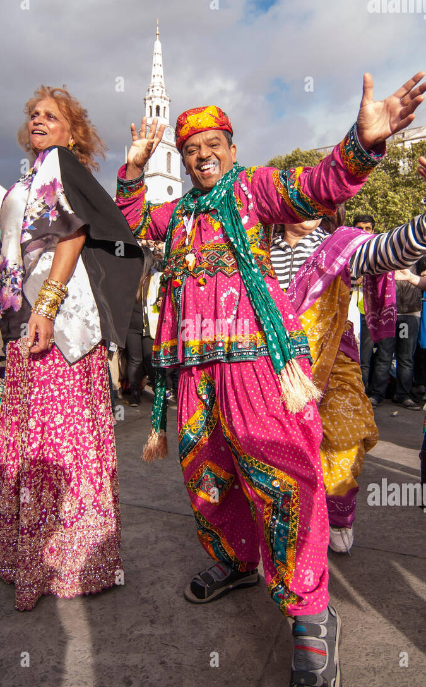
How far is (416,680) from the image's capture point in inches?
71.0

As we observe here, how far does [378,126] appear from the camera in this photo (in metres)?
1.56

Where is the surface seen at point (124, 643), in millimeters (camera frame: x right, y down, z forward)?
(-348, 1178, 2022)

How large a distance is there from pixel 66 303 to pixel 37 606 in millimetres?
1351

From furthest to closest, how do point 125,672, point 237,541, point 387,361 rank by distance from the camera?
point 387,361 → point 237,541 → point 125,672

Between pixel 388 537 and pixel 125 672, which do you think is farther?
pixel 388 537

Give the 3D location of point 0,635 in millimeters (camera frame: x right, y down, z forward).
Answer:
(-853, 1174, 2070)

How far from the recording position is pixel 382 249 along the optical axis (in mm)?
2075

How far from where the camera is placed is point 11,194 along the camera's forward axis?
243cm

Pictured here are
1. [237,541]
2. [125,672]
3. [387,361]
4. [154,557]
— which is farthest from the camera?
[387,361]

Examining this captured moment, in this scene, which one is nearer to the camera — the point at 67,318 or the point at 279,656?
the point at 279,656

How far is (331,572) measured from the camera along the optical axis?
102 inches

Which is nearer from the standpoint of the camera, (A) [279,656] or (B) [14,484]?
(A) [279,656]

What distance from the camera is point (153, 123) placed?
2.31 metres

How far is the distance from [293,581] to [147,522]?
60.7 inches

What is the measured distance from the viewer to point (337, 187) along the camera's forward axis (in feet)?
5.38

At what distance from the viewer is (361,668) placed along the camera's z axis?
1885 millimetres

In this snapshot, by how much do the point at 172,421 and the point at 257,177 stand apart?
4707 mm

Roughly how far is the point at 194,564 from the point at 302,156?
115ft

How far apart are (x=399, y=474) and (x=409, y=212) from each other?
86.9 feet

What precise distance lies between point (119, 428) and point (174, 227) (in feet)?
13.1

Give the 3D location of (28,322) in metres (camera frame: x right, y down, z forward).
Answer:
(-0.84, -0.10, 2.39)

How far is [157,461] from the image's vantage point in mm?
4389
